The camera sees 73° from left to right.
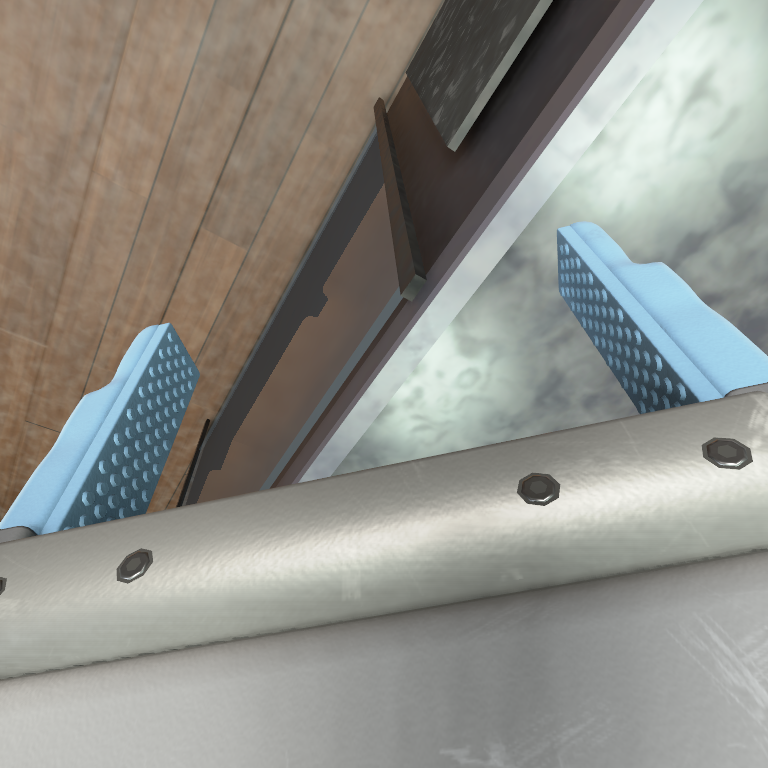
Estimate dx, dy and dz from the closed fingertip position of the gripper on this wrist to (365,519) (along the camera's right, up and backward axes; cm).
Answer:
(0.3, -3.9, 8.9)

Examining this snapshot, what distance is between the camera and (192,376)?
157 millimetres

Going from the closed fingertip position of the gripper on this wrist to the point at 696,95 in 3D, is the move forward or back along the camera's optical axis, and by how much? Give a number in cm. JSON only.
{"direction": "forward", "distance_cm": 19.4}

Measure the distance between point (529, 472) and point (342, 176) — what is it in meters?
1.301

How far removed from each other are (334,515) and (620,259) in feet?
0.304

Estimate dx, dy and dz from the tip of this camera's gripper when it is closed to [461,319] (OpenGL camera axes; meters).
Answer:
(0.072, 0.032, -0.291)

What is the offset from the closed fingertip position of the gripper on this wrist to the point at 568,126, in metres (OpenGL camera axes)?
(0.129, 0.149, -0.195)

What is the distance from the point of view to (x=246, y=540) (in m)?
0.064

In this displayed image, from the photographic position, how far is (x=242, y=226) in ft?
4.318

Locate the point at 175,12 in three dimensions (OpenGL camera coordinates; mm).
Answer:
(-420, 748, -1044)

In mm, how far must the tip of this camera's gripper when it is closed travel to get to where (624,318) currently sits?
72

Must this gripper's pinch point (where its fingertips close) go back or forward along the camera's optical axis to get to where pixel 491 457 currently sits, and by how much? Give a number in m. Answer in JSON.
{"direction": "back", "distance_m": 0.086}

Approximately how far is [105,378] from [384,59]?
1188 mm

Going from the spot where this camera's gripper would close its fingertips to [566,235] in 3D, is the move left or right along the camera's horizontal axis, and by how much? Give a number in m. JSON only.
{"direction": "right", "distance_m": 0.053}

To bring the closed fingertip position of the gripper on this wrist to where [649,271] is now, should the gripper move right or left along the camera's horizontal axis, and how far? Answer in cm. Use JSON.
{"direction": "right", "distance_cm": 6.2}

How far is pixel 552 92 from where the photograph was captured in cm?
42.9

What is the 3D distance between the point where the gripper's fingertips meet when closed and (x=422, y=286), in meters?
0.313

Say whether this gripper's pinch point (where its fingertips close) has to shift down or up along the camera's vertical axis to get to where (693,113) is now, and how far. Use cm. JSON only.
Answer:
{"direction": "up", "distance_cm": 16.1}

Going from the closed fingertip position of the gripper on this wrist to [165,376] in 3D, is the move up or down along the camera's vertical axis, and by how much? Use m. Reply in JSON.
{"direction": "down", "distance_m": 0.021}

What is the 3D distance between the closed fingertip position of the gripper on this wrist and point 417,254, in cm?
35.5
